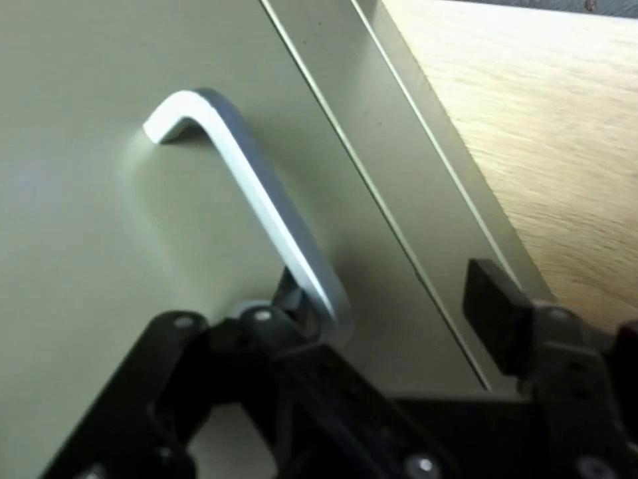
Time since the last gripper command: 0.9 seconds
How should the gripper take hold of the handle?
Close the fingers around the middle of the bar and keep a steady grip before pulling gently.
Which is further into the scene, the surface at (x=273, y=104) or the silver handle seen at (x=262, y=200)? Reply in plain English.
The surface at (x=273, y=104) is more distant.
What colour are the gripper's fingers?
Black
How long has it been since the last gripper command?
It has been 0.9 seconds since the last gripper command.
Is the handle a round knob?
No, it is a long bar with bent ends, not a round knob.
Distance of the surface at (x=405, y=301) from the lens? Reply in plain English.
I'd say 0.221 m.
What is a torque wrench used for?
It is used to tighten a bolt or nut to a set amount of turning force.
